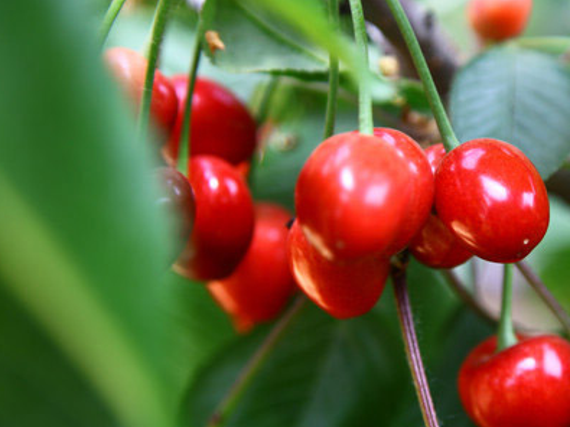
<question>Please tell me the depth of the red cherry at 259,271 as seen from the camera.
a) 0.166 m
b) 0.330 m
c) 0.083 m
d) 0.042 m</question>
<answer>a) 0.166 m</answer>
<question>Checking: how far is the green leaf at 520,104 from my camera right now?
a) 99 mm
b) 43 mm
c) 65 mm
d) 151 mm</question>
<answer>d) 151 mm</answer>
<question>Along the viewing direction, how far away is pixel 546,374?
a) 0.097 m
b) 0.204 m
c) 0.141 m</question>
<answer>c) 0.141 m</answer>
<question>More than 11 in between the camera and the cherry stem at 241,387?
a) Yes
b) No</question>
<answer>b) No</answer>
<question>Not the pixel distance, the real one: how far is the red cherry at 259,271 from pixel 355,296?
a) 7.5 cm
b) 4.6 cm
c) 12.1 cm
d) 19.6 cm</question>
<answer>b) 4.6 cm</answer>
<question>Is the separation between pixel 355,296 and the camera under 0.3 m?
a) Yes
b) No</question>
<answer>a) Yes</answer>
